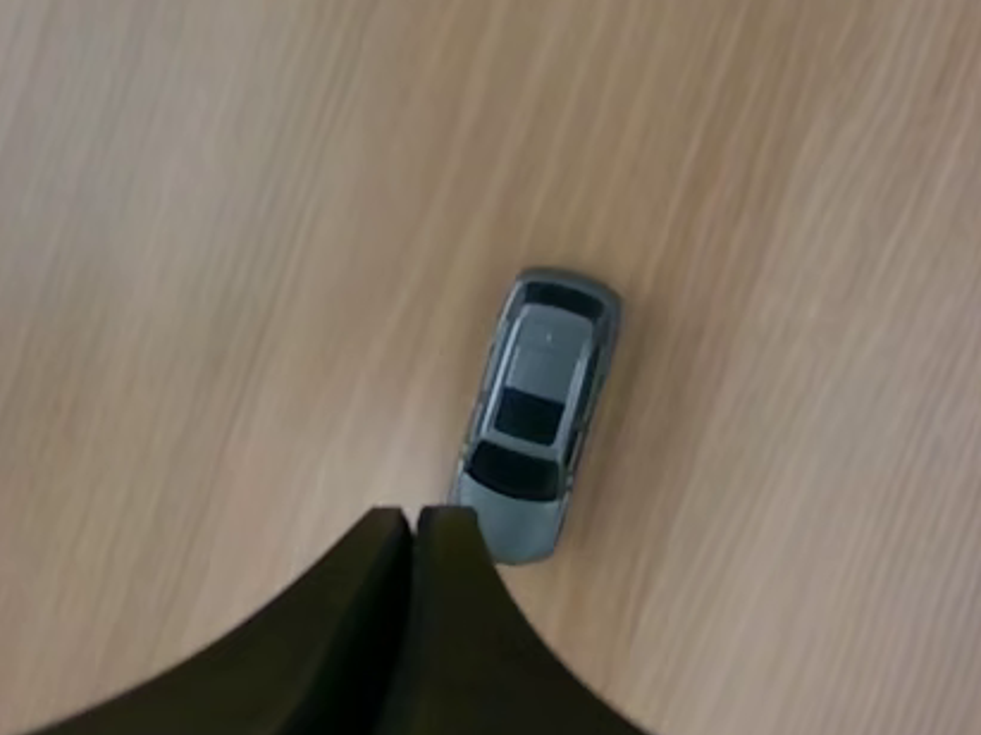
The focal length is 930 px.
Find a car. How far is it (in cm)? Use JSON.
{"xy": [538, 414], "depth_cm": 20.5}
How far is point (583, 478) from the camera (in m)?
0.224
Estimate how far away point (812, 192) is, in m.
0.219
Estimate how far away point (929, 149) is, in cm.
21.7
